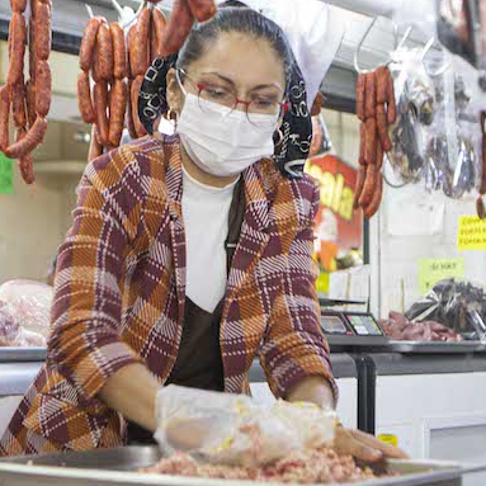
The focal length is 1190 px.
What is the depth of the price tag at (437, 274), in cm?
627.3
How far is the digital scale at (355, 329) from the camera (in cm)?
447.1
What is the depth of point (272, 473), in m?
1.632
